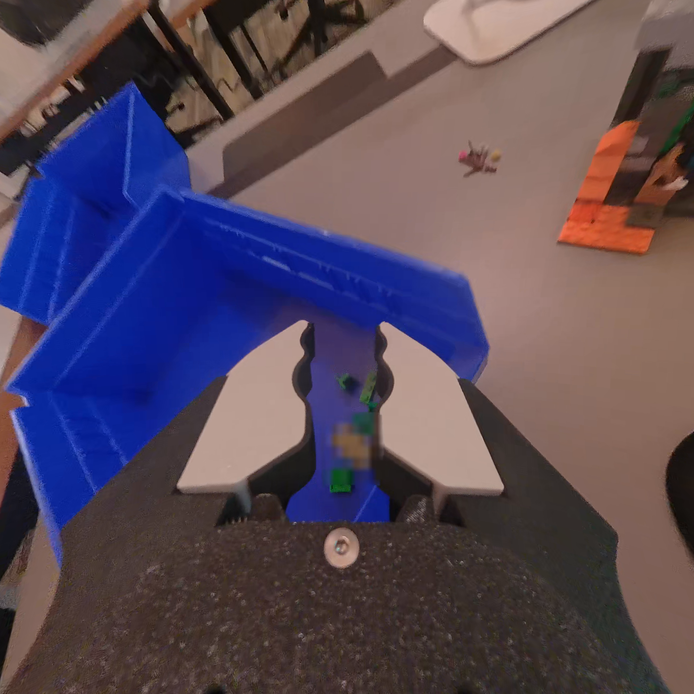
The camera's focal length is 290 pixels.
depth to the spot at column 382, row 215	11.2 inches
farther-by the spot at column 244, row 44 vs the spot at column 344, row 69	80.1 inches
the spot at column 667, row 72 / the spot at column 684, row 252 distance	3.9 inches
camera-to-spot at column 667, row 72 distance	5.8 inches
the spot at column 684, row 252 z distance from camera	7.0 inches
